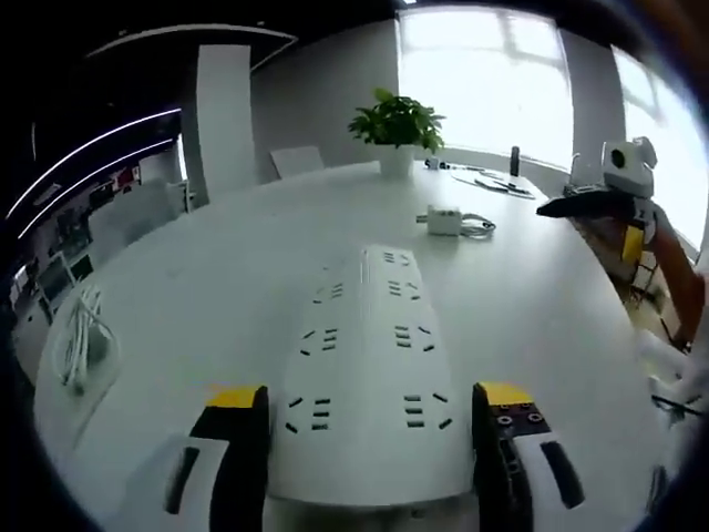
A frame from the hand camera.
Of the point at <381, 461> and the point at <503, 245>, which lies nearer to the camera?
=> the point at <381, 461>
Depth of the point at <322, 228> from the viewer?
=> about 36.3 cm
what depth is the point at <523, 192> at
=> about 65.4 cm
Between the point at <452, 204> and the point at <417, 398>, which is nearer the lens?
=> the point at <417, 398>
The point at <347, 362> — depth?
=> about 10.8 cm
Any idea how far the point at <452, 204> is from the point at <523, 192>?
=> about 43.1 cm
